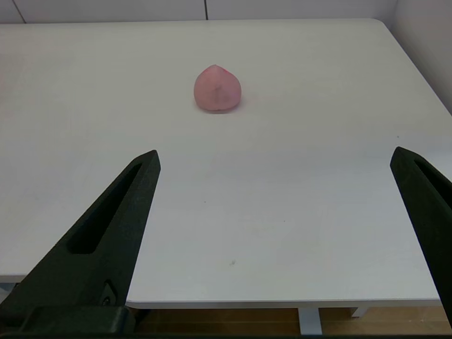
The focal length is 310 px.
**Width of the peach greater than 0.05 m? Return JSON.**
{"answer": true}

